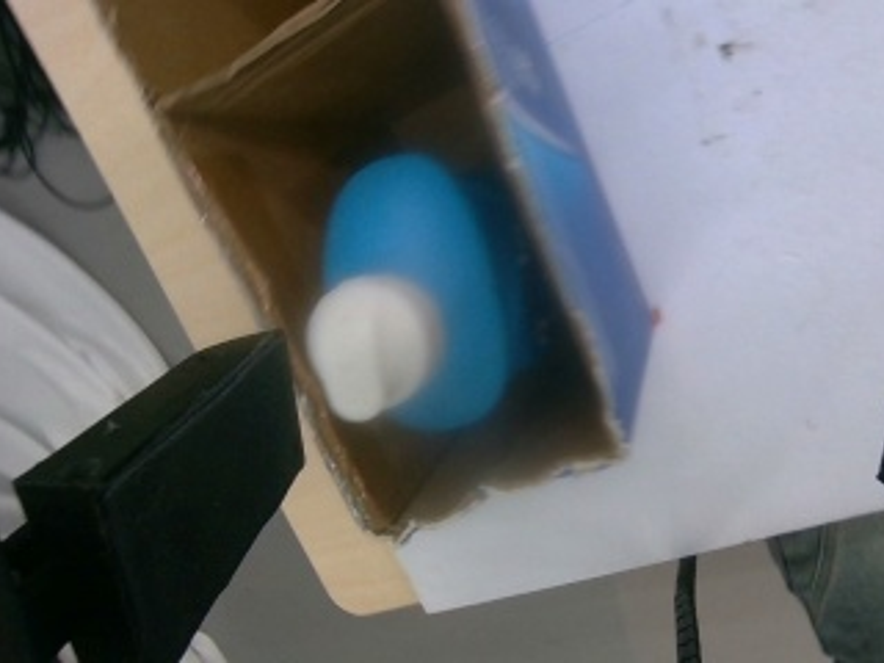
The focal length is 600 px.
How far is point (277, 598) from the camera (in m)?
1.326
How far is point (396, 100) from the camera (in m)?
0.282
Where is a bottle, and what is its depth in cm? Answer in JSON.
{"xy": [421, 343], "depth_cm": 14.8}
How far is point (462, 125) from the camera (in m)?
0.316
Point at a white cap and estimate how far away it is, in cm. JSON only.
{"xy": [374, 327], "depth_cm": 14.3}
